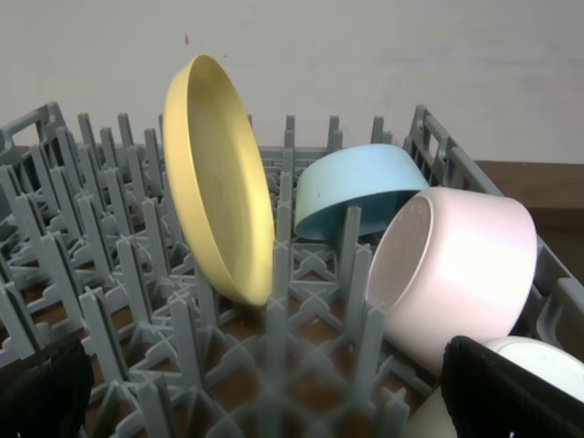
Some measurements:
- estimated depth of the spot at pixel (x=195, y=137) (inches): 12
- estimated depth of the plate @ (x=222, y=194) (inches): 13
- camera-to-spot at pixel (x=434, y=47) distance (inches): 21
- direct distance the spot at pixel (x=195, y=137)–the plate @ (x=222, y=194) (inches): 2
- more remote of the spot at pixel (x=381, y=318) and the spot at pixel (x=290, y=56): spot at pixel (x=290, y=56)
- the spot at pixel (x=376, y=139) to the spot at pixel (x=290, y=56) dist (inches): 7
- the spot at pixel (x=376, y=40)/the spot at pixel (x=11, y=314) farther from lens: spot at pixel (x=376, y=40)
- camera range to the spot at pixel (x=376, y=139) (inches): 19
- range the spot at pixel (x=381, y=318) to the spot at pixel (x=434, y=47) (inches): 17
